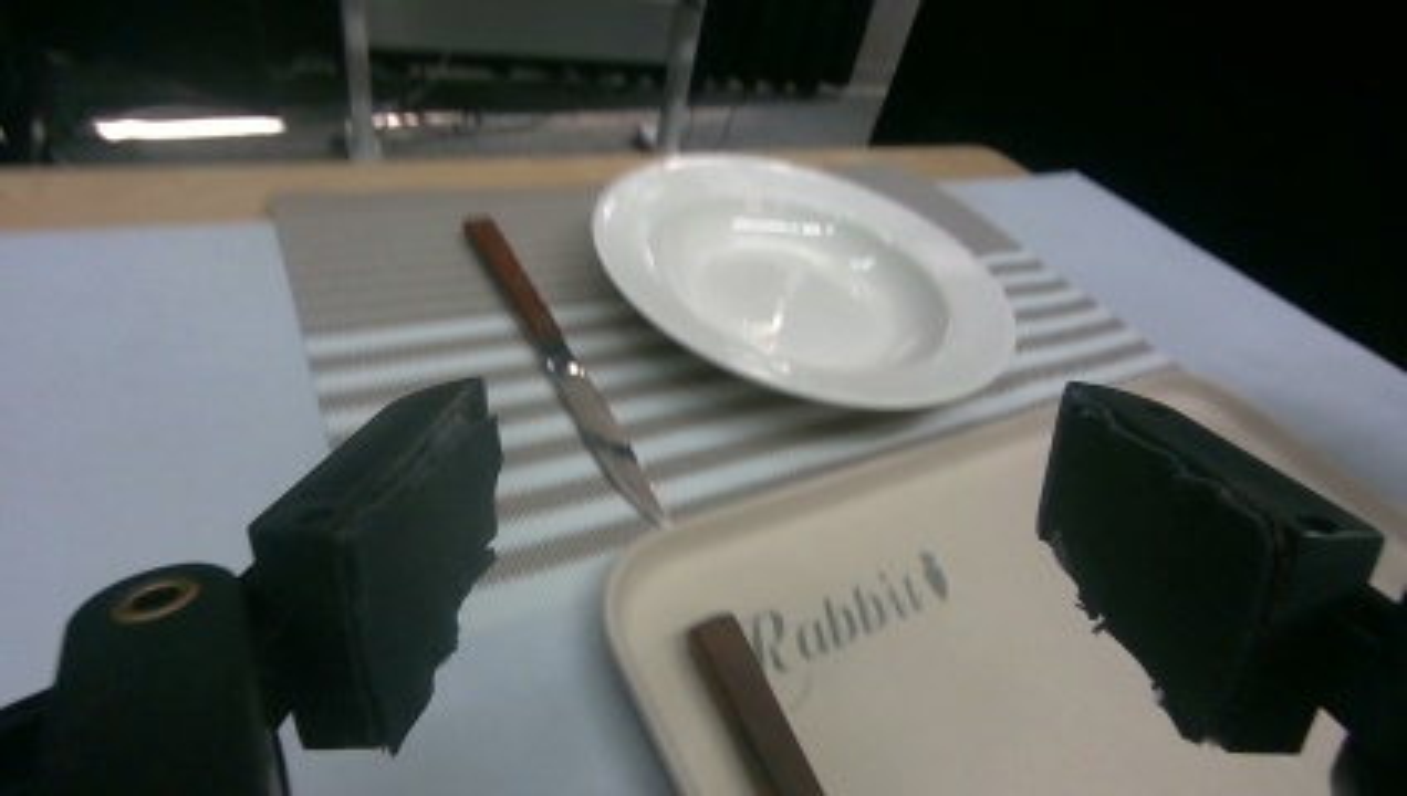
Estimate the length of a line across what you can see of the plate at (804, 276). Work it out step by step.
Actual size ≈ 20.6 cm
Edges: (599, 205), (1009, 358)
Size in pixels = √((1009 − 599)² + (358 − 205)²) = 438 px
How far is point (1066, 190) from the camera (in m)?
0.623
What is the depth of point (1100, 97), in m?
1.065
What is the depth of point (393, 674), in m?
0.069
